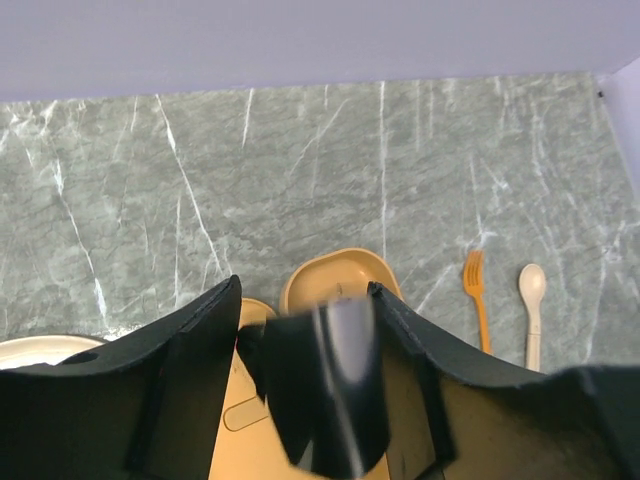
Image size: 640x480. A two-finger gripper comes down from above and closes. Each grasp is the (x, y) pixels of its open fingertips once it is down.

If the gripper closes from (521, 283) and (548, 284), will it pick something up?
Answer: No

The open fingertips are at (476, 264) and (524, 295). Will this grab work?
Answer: No

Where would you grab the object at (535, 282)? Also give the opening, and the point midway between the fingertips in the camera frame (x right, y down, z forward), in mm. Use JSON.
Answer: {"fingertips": [[514, 314], [542, 314]], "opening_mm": 37, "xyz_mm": [229, 78, 424]}

